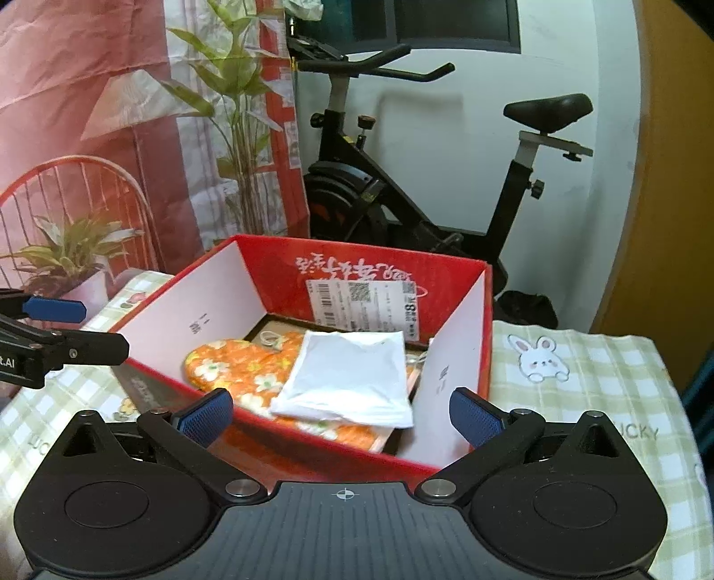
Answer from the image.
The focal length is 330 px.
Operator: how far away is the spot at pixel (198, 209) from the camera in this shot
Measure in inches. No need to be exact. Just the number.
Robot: 28
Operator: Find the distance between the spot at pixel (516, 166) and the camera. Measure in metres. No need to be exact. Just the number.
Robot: 0.72
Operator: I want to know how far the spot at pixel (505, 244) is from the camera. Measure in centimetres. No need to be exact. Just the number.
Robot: 111
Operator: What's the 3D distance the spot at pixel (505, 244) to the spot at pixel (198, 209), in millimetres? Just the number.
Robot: 1027
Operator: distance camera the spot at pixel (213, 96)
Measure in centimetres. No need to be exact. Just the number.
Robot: 62
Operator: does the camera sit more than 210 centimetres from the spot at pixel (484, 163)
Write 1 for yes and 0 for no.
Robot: 0
